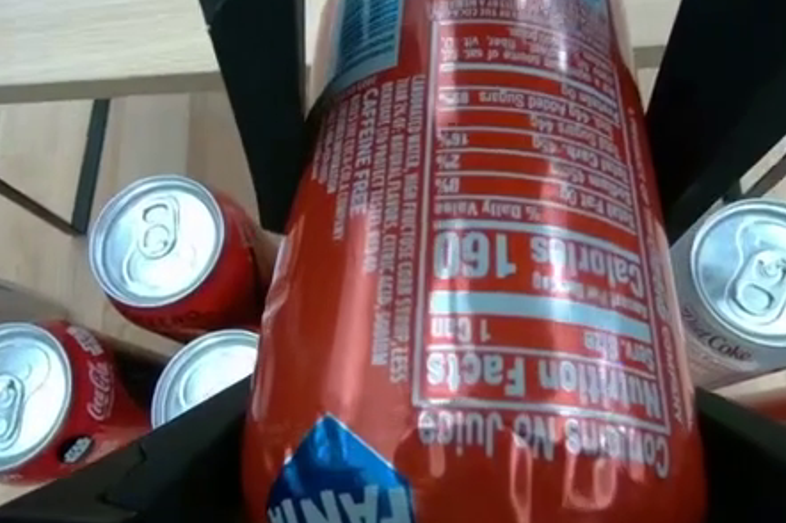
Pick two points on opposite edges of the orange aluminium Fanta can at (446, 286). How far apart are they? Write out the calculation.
Real size ~ 5.8 cm
Edges: (271, 286), (673, 286)
Size in the image = 673 - 271 = 402 px
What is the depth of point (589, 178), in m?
0.079
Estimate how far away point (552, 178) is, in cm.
7.6
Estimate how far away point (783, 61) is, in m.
0.078
